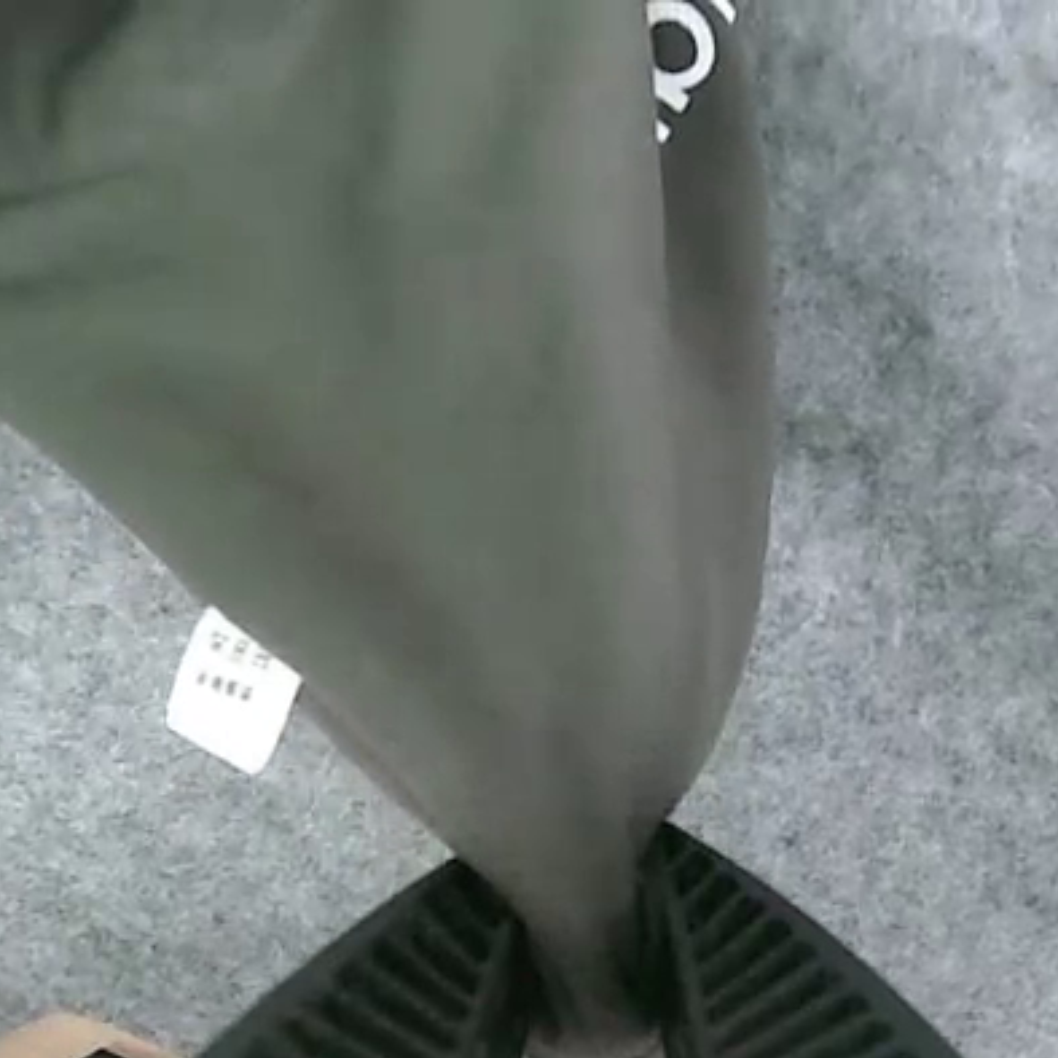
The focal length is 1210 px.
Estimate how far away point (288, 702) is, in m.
0.23
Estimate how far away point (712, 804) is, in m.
0.25
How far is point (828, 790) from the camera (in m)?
0.25
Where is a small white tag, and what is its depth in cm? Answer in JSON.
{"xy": [234, 691], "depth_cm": 23.3}
